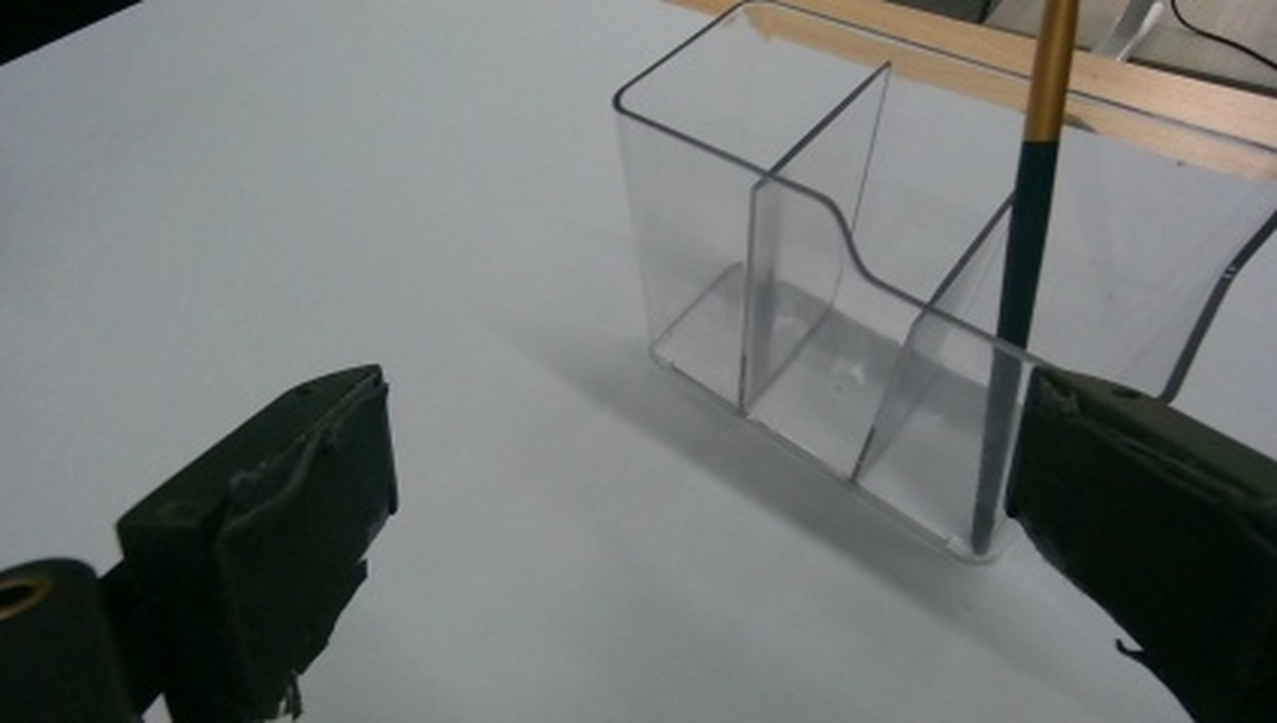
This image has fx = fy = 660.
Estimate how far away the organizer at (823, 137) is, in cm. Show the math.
Real span ~ 12.4 cm
Edges: (630, 208), (1184, 373)
Apparent span = sqrt((1184 - 630)**2 + (373 - 208)**2) = 578 px
Depth = focal length * real span / apparent span = 660 * 12.4 / 578 = 14.2 cm
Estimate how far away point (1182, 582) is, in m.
0.065
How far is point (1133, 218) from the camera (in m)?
0.151
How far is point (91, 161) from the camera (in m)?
0.346
